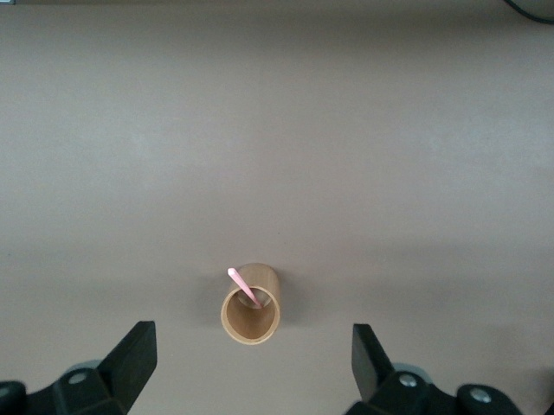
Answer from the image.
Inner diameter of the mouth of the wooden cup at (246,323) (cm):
7.3
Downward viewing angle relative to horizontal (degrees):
85
